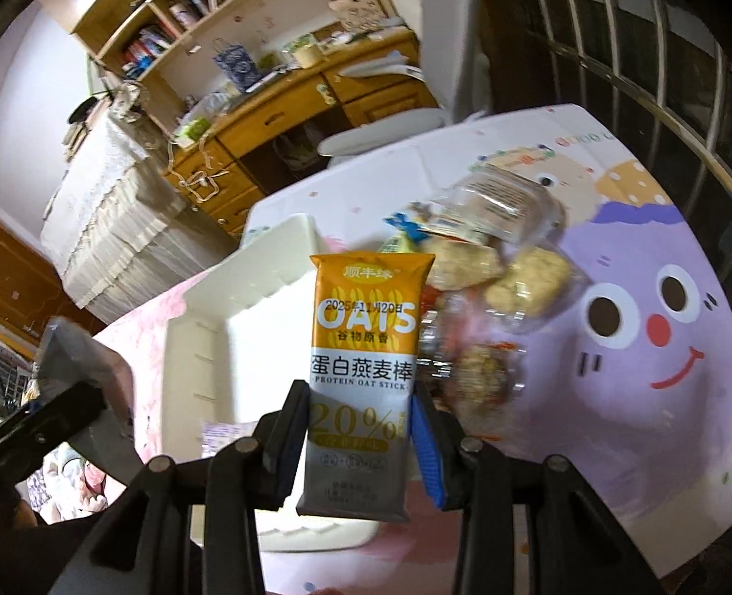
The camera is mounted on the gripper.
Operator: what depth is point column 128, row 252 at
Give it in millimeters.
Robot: 1242
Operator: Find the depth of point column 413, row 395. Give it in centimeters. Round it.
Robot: 11
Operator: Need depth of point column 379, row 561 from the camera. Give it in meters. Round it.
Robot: 0.19
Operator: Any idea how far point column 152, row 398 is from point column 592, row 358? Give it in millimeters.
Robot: 910
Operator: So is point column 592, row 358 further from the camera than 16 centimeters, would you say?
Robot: yes
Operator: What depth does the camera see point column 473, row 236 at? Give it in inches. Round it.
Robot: 11
